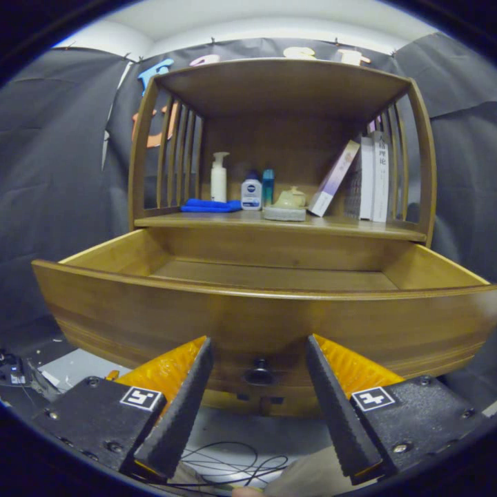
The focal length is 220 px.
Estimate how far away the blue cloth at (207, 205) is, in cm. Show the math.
True span: about 15.8 cm
Edges: (183, 205), (240, 206)
Span in the image = sqrt((240 - 183)^2 + (206 - 205)^2) = 57 px
Distance from the camera = focal length * true span / span in the image = 220 * 15.8 / 57 = 61.0 cm
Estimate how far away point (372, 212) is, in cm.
48.9
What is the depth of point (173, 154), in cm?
47.7
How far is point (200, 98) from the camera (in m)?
0.436
